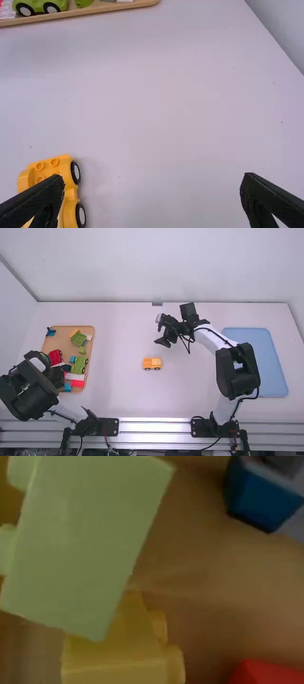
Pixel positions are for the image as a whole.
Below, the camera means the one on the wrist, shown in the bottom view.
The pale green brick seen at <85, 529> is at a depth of 4.9 centimeters.
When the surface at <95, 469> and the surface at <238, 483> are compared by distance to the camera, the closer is the surface at <95, 469>.
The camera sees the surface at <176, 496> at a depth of 7.8 centimeters.
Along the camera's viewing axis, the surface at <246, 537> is 8.3 centimeters out.
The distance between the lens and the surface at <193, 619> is 8.9 centimeters.
